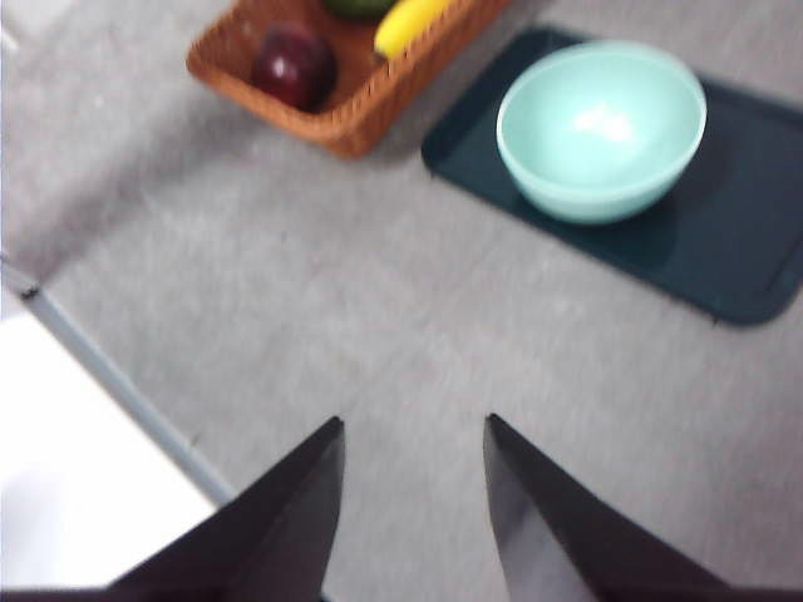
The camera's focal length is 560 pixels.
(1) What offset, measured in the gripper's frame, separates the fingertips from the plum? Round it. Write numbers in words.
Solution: Left: four inches, up: three inches and forward: fifteen inches
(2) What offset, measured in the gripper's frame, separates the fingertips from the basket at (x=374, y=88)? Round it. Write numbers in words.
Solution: Left: one inch, up: three inches and forward: thirteen inches
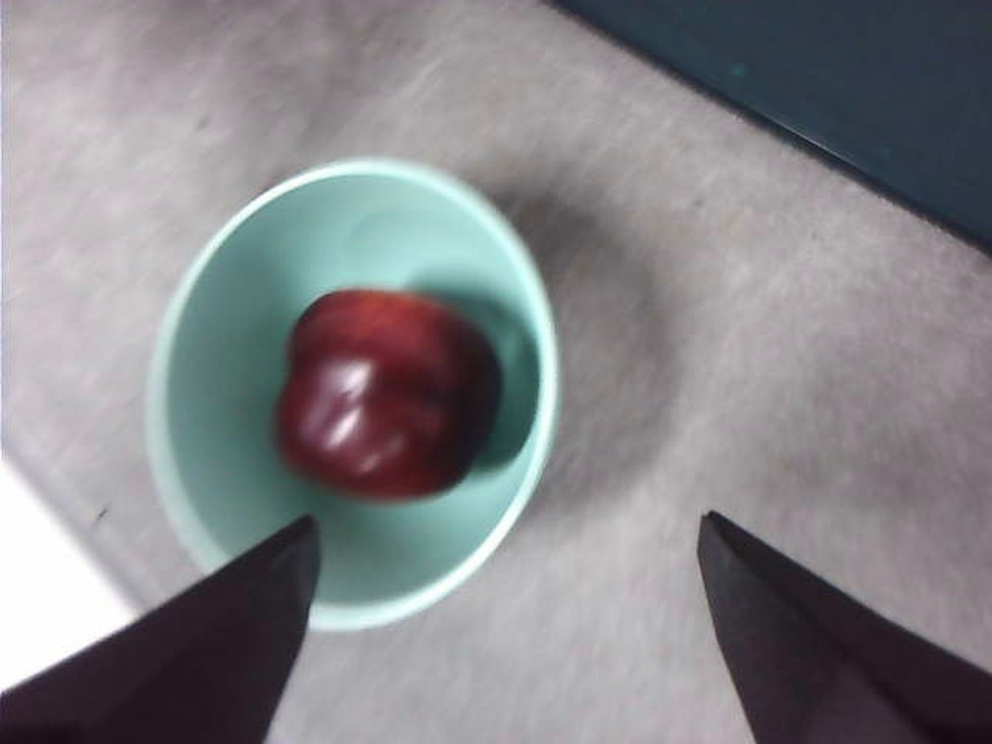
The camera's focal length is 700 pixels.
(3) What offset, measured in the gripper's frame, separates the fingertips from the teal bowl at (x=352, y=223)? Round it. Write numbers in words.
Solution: Left: two inches, up: one inch and forward: four inches
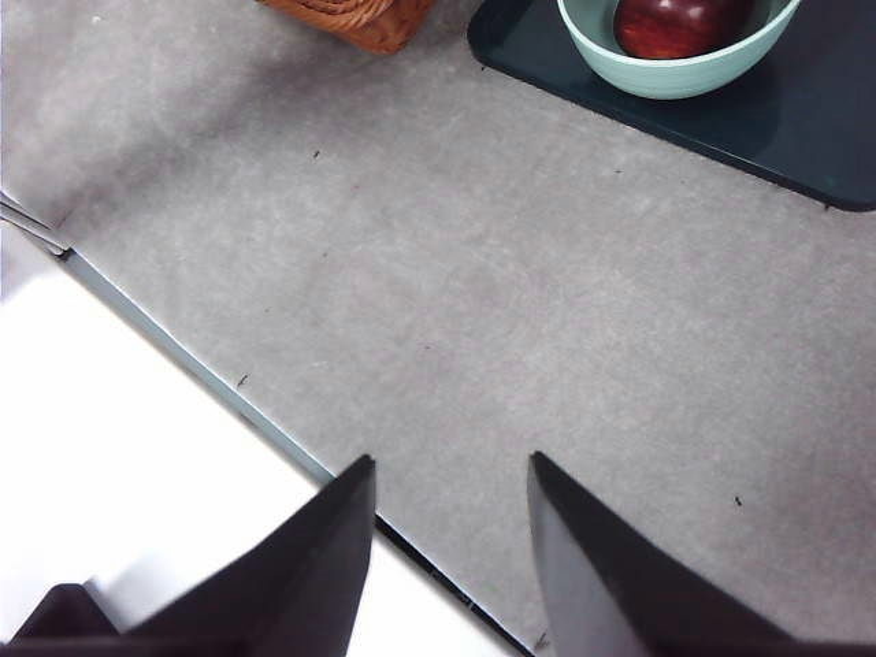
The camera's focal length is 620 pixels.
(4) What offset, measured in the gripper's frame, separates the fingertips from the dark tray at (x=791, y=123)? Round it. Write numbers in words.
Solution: Right: seven inches, up: two inches and forward: nine inches
